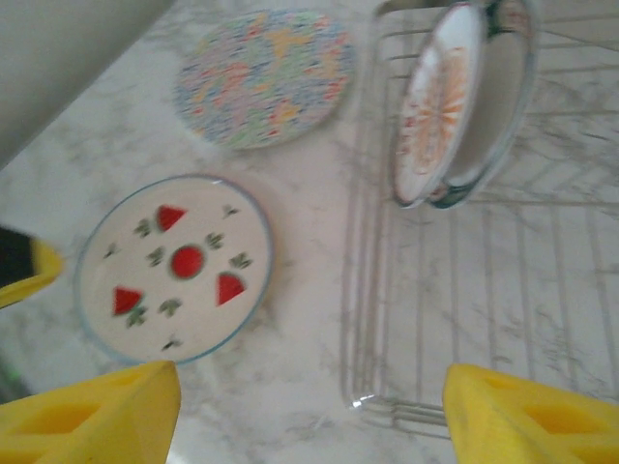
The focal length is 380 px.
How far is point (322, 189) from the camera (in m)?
0.444
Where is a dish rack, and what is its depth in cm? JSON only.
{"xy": [501, 282], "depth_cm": 36.5}
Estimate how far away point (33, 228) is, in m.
0.504
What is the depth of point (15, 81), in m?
0.586
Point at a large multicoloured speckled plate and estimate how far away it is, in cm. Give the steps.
Pixel: (269, 72)
Edges: (178, 107), (352, 48)
Size in pixels = sqrt((352 - 178)^2 + (107 - 48)^2) = 184 px
Physical size: about 24.9 cm
Distance = focal length * physical size / size in pixels = 380 * 24.9 / 184 = 51.4 cm
